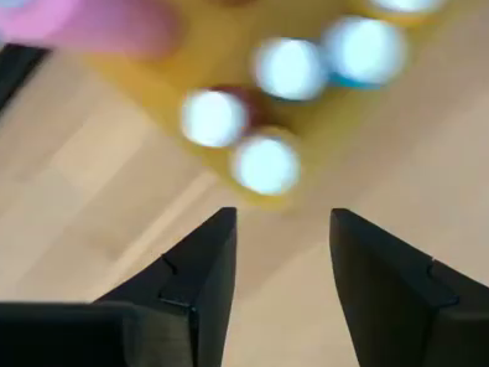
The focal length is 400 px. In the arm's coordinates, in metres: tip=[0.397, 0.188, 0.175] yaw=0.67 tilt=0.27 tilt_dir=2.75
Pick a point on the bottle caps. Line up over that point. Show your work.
Bottle caps: pixel (266, 161)
Where the gripper would land: (289, 176)
Offset right in the image ≈ -0.011 m
Offset up in the image ≈ 0.007 m
Image right, in the arm's axes = (cos(yaw), sin(yaw)) = (cos(0.67), sin(0.67)) = (0.784, 0.621)
Image up, in the arm's axes = (-sin(yaw), cos(yaw)) = (-0.621, 0.784)
Move = offset right · image right + offset up · image up = -0.011 · (0.784, 0.621) + 0.007 · (-0.621, 0.784) = (-0.013, -0.001) m
New position = tip + move = (0.397, 0.188) + (-0.013, -0.001) = (0.384, 0.187) m
Length of the move = √((-0.013)² + (-0.001)²) = 0.013 m
Lined up to begin with (within 0.02 m)? 0.013 < 0.02, so yes
